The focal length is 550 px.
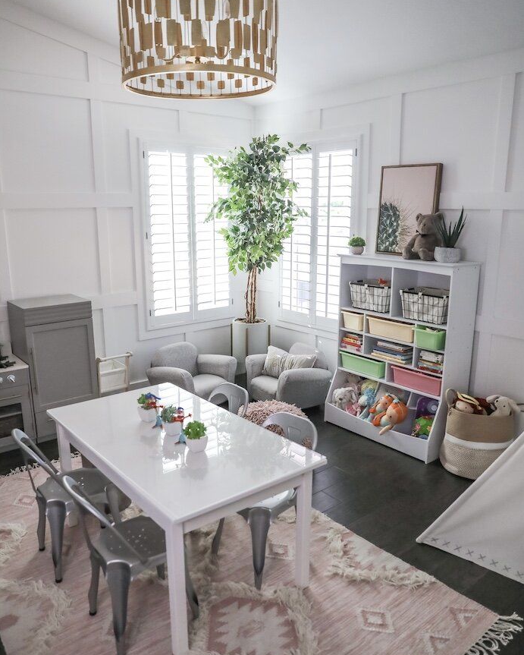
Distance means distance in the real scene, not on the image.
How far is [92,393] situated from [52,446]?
57 cm

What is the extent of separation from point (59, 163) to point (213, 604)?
155 inches

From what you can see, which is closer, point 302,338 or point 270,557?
point 270,557

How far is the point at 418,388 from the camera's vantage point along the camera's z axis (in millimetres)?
4537

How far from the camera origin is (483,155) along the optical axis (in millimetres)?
4225

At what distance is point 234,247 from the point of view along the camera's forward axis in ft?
18.6

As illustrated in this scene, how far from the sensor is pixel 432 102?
4.51 m

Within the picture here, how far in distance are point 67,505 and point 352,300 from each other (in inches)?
119

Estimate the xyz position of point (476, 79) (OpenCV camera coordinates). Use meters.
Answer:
(1.64, -1.90, 4.17)

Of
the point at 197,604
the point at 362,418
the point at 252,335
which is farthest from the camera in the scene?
the point at 252,335

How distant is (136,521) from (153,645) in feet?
1.91

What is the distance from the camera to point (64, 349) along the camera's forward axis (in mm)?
4723

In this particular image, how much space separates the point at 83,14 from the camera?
4.52m

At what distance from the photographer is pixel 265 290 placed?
6.48 metres

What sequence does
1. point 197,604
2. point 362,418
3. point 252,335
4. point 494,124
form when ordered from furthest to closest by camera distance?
point 252,335 > point 362,418 > point 494,124 > point 197,604

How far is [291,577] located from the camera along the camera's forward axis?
3.06m

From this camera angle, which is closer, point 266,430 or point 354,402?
point 266,430

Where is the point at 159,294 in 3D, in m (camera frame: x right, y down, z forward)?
(-1.08, -0.35, 5.78)

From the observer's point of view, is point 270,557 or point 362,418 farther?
point 362,418

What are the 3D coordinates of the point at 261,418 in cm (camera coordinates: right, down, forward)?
(-1, 73, 438)

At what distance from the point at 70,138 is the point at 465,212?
352cm

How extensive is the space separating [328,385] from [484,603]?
276cm

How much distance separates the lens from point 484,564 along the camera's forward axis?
3.17m
